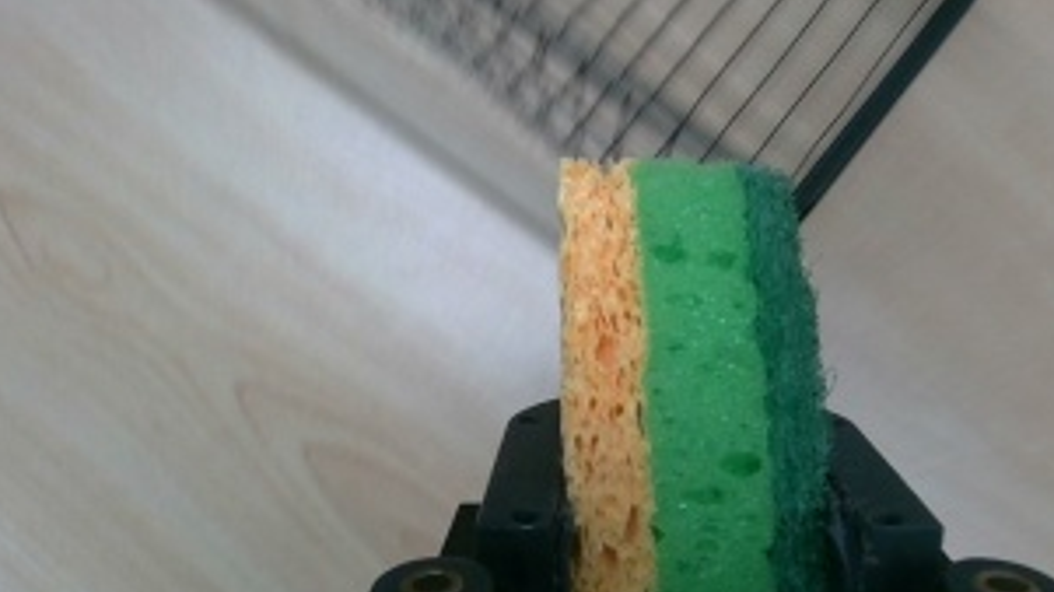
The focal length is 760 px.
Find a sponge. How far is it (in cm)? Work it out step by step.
Position in the image: (691, 387)
Endpoints: (572, 495), (821, 495)
Span in pixels = 821 - 572 = 249 px
Physical span ≈ 2.6 cm
Depth = focal length × physical span / span in pixels = 760 × 2.6 / 249 = 7.9 cm
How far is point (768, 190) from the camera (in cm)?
8.7
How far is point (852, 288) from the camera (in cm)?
24.4
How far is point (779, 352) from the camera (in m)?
0.080
